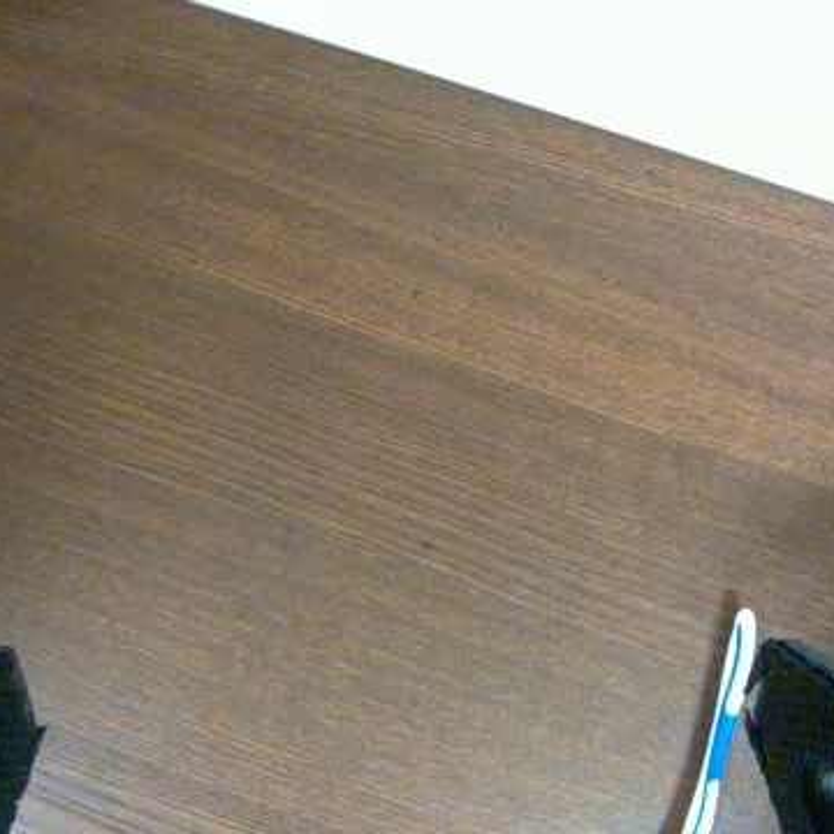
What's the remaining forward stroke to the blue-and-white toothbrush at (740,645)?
20.8 cm ahead.
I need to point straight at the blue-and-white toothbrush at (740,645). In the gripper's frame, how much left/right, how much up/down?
It's 16.4 cm to the right and 18.6 cm down in the gripper's frame.
